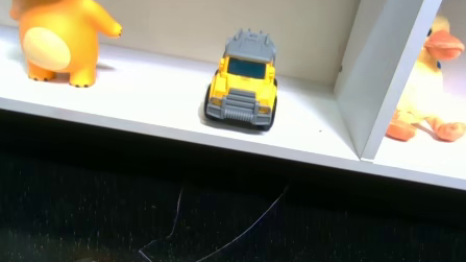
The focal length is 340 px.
From the viewpoint of this photo, the yellow toy truck is 28 cm away.
The true width of the yellow toy truck is 5 cm.
